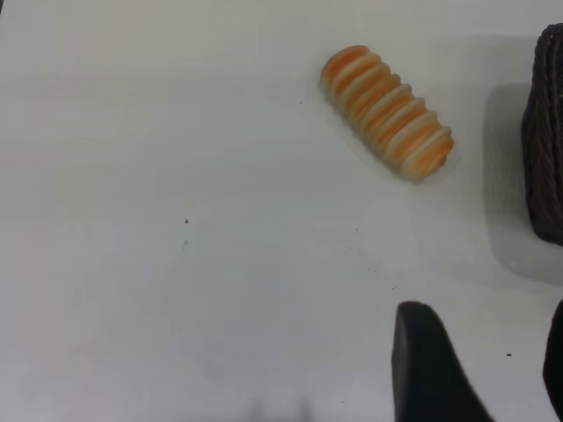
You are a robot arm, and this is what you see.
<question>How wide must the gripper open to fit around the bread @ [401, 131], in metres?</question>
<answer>0.061 m</answer>
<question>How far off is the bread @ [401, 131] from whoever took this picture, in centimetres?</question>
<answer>47.9 cm</answer>
